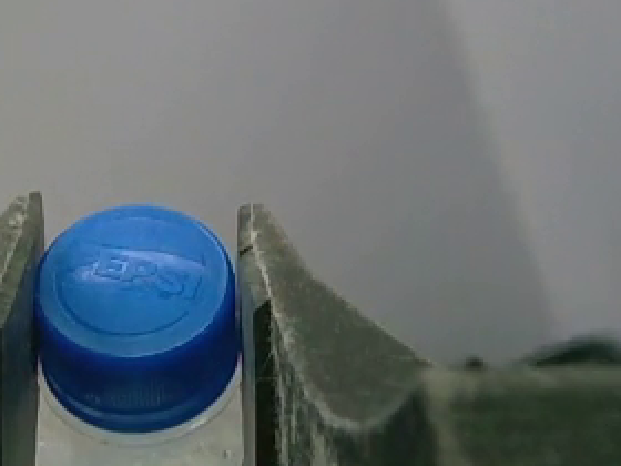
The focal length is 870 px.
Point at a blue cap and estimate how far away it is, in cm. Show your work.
Position in the image: (140, 342)
Endpoints: (137, 207), (137, 431)
Size in pixels = 431 − 207 = 224 px
Real size ≈ 3.1 cm
Distance from the camera = focal length × real size / size in pixels = 870 × 3.1 / 224 = 12.0 cm
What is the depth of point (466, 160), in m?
0.70
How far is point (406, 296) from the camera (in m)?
0.70
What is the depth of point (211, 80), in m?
0.65
